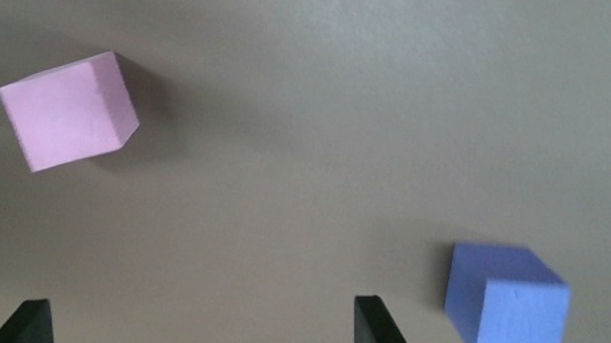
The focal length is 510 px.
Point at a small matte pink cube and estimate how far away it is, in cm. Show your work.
Pixel: (69, 111)
Edges: (15, 133), (128, 93)
Size in the image = sqrt((128 - 15)**2 + (133 - 93)**2) = 120 px
Physical size ~ 8.0 cm
Depth = focal length * physical size / size in the image = 510 * 8.0 / 120 = 34.0 cm
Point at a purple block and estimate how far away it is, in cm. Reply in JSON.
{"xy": [505, 299], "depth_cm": 34.7}
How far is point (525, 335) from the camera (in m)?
0.352
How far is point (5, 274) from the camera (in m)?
0.418
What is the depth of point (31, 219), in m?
0.406
